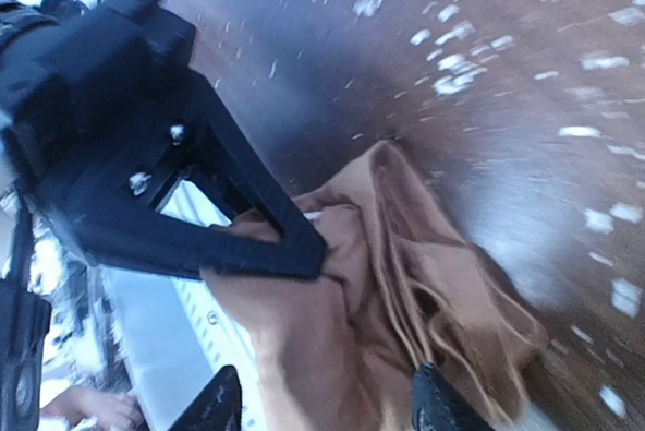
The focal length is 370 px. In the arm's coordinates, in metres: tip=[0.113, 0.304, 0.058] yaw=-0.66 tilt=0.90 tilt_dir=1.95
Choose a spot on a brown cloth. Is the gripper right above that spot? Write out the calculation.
Brown cloth: pixel (404, 297)
Going straight down, the gripper lands at: (402, 346)
Error right in the picture ≈ -0.001 m
Error up in the picture ≈ 0.017 m
Picture right, in the arm's axes = (cos(yaw), sin(yaw)) = (cos(-0.66), sin(-0.66)) = (0.790, -0.613)
Picture up, in the arm's axes = (-sin(yaw), cos(yaw)) = (0.613, 0.790)
Move = error right × picture right + error up × picture up = -0.001 × (0.790, -0.613) + 0.017 × (0.613, 0.790) = (0.010, 0.014) m
New position = tip + move = (0.113, 0.304) + (0.010, 0.014) = (0.123, 0.318) m
Distance to move = √(0.010² + 0.014²) = 0.017 m
Lined up (within 0.02 m)? 0.017 < 0.02, so yes
